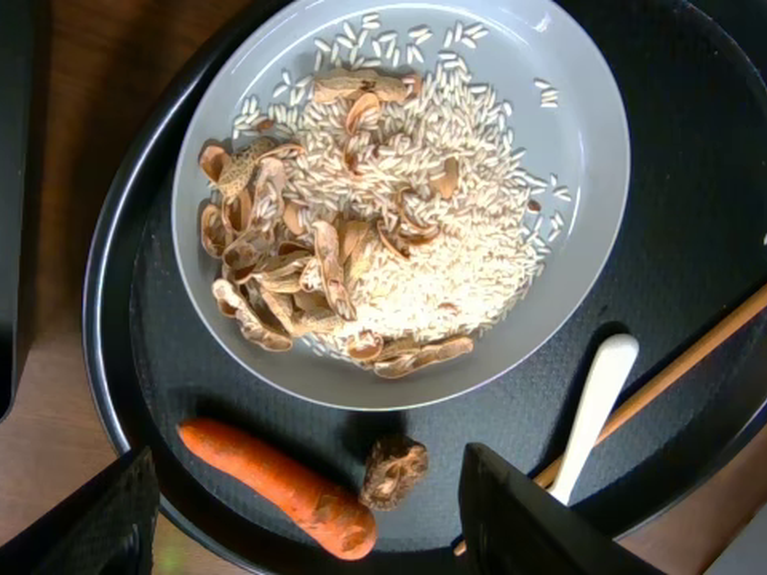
The horizontal direction the large round black tray at (715, 61) must move in the image to reach the bowl at (537, 50) is left.
Gripper direction (vertical, image) to get away from the large round black tray at (715, 61): down.
